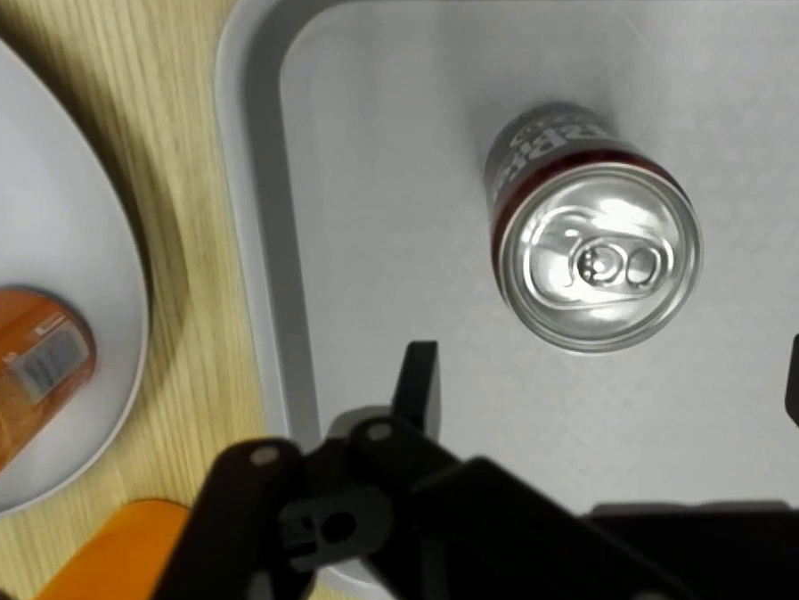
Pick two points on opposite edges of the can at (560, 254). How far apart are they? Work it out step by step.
Physical size ≈ 5.4 cm
Edges: (514, 312), (643, 155)
Size in pixels = √((643 - 514)² + (312 - 155)²) = 203 px
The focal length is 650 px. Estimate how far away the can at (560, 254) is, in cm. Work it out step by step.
Distance from the camera = focal length · physical size / size in pixels = 650 · 5.4 / 203 = 17.3 cm
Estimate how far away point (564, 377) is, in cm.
30.4
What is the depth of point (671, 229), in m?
0.169
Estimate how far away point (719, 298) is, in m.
0.290
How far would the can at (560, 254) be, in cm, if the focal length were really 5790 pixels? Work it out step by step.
Distance from the camera = focal length · physical size / size in pixels = 5790 · 5.4 / 203 = 154.0 cm
